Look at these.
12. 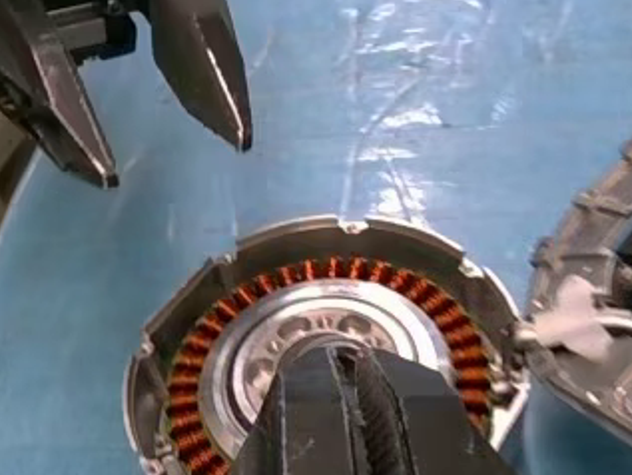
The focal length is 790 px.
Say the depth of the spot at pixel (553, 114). Roughly 0.303 m.
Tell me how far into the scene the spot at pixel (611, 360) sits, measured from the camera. Roughly 0.163 m from the viewpoint.
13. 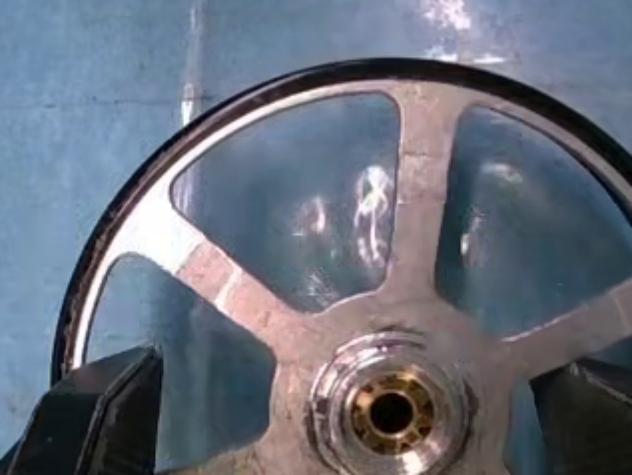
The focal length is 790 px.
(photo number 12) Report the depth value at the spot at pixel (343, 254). It's roughly 0.218 m from the lens.
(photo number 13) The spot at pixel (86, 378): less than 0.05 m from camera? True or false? false
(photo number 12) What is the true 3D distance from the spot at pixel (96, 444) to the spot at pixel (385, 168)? That's roughly 0.137 m.
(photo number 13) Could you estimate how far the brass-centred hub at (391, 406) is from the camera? Close to 0.093 m.
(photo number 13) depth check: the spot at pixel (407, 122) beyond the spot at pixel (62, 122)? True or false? false
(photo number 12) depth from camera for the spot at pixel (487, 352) The camera is 0.191 m from the spot at pixel (487, 352).
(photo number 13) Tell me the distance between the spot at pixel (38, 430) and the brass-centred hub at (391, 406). Straight line: 0.040 m.
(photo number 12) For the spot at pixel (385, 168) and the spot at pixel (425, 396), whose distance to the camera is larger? Farther: the spot at pixel (385, 168)
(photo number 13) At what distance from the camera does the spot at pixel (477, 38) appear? I'd say 0.127 m.
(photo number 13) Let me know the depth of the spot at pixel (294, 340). The spot at pixel (294, 340) sits about 0.095 m away.
